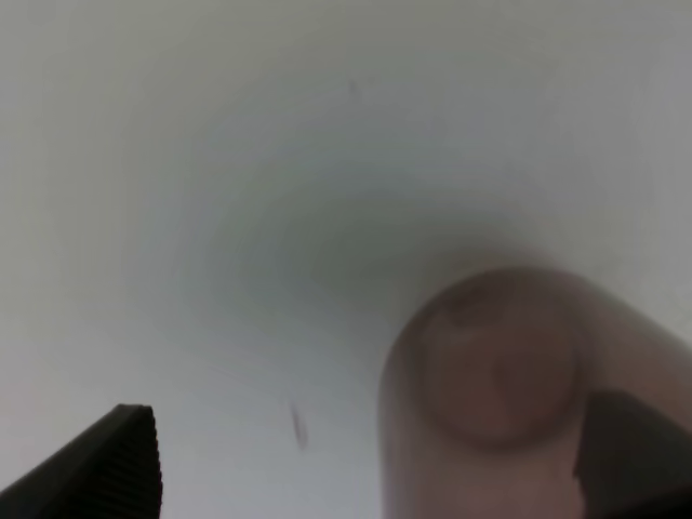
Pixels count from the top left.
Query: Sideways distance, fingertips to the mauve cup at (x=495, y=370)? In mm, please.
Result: right 35 mm
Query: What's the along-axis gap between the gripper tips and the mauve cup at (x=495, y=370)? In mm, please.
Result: about 48 mm
